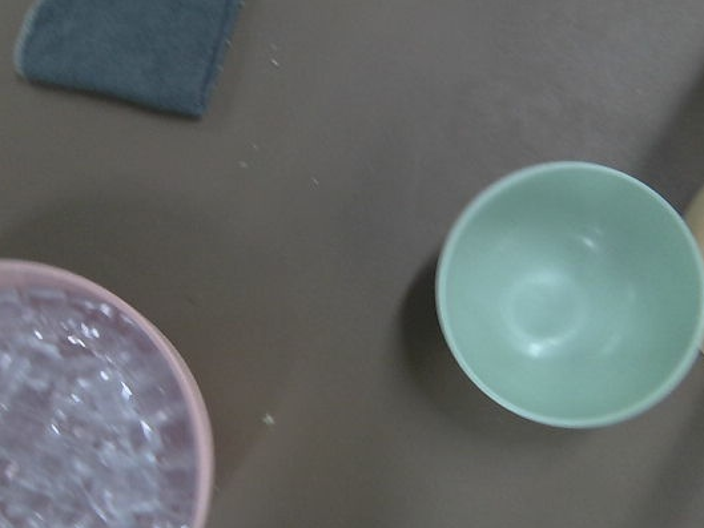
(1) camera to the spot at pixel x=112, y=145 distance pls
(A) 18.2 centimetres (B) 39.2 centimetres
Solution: (B) 39.2 centimetres
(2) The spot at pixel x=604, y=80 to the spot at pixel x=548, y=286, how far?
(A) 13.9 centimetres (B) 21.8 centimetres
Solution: (A) 13.9 centimetres
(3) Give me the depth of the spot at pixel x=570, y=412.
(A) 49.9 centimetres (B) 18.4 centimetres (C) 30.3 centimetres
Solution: (C) 30.3 centimetres
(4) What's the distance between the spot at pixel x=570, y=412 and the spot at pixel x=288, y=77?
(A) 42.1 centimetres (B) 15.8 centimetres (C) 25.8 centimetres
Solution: (C) 25.8 centimetres
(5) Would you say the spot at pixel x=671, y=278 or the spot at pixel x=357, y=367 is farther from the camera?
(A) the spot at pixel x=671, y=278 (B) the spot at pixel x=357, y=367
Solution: (B) the spot at pixel x=357, y=367
